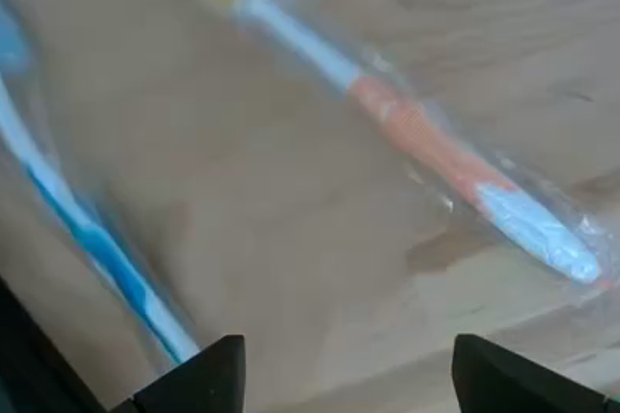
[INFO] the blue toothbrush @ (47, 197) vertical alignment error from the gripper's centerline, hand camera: up 2.1 centimetres
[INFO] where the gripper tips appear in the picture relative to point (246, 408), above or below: above
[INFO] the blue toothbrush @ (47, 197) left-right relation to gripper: left
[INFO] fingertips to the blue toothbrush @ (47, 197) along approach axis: 5.8 centimetres
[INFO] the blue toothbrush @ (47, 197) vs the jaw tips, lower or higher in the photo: higher
